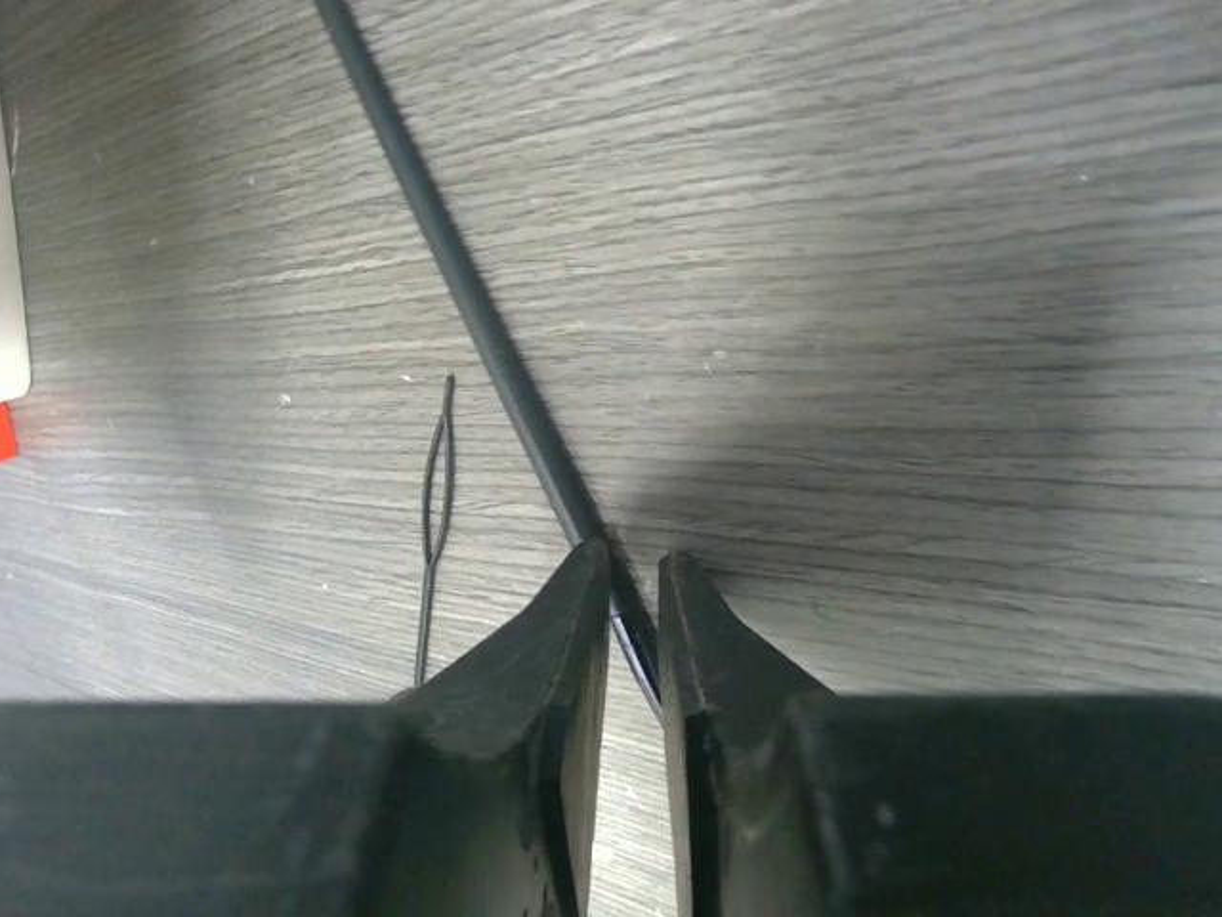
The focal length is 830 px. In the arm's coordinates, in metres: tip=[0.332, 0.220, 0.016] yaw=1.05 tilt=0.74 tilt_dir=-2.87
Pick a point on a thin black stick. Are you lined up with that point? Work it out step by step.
Thin black stick: pixel (485, 325)
Going straight down, the gripper lands at: (644, 558)
Offset right in the image ≈ -0.030 m
Offset up in the image ≈ 0.040 m
Image right, in the arm's axes = (cos(yaw), sin(yaw)) = (cos(1.05), sin(1.05)) = (0.498, 0.867)
Image up, in the arm's axes = (-sin(yaw), cos(yaw)) = (-0.867, 0.498)
Move = offset right * image right + offset up * image up = -0.030 * (0.498, 0.867) + 0.040 * (-0.867, 0.498) = (-0.050, -0.006) m
New position = tip + move = (0.332, 0.220) + (-0.050, -0.006) = (0.282, 0.214) m
Length of the move = sqrt((-0.050)^2 + (-0.006)^2) = 0.050 m
Lined up (within 0.02 m)? 0.050 >= 0.02, so no
